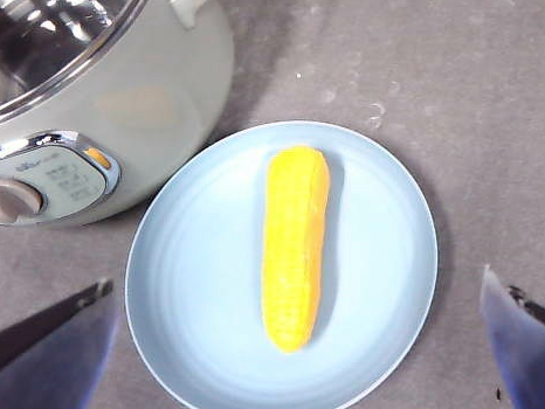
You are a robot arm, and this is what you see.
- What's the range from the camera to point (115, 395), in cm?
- 34.0 cm
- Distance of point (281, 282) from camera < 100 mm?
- No
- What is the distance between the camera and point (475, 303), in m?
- 0.306 m
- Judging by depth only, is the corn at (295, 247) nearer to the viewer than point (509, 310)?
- No
